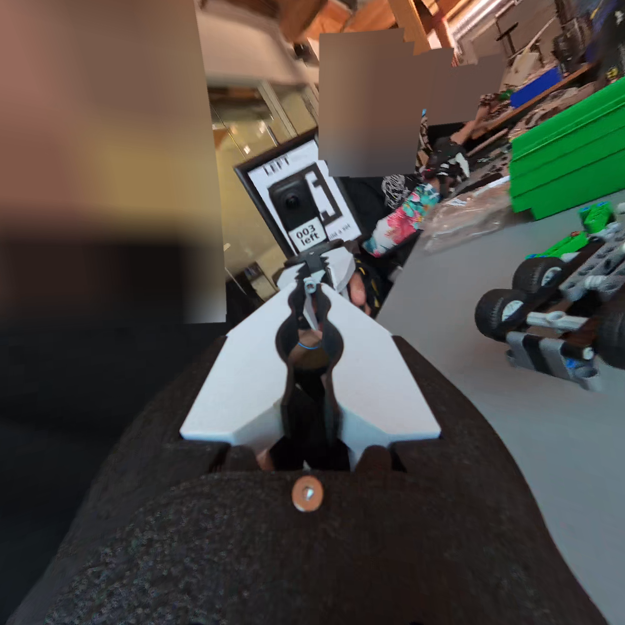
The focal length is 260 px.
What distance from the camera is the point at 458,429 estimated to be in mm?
65

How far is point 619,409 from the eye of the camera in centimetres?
15.4

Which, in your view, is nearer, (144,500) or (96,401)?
(144,500)

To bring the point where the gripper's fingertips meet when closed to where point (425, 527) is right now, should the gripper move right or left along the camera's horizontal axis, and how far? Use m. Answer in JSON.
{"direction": "right", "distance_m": 0.020}

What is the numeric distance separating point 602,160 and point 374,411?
1.589 feet

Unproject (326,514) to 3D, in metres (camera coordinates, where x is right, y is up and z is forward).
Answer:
(0.003, -0.036, 0.047)

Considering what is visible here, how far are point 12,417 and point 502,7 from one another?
291.78 inches

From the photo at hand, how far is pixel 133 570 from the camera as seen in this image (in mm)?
41

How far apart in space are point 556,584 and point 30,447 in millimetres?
276

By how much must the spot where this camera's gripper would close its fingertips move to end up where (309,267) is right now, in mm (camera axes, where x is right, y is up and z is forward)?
(-2, 34, 134)

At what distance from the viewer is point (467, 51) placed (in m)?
4.77

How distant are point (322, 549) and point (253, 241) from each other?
3.16m

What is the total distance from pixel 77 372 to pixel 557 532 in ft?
1.08

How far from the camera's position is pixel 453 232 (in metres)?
0.52

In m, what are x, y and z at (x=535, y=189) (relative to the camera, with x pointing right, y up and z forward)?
(0.319, 0.176, 0.376)

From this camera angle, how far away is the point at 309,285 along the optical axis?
14.5 cm

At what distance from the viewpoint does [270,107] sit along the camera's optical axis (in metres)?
2.97

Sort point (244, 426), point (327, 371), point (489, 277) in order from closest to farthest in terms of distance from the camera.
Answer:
point (244, 426) < point (489, 277) < point (327, 371)

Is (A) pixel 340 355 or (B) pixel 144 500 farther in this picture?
(A) pixel 340 355

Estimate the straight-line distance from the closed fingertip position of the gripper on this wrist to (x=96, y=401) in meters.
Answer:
0.21

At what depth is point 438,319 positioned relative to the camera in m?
0.34

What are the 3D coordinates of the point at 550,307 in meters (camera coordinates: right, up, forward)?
(0.130, 0.003, 0.143)

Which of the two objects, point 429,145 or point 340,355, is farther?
point 429,145

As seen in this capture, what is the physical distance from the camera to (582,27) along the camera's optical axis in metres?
0.91

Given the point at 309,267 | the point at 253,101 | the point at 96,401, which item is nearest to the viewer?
the point at 96,401

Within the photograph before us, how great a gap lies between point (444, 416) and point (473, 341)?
0.24 meters

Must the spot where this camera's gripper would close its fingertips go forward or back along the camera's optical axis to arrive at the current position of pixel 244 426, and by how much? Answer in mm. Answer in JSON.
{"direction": "back", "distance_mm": 87}
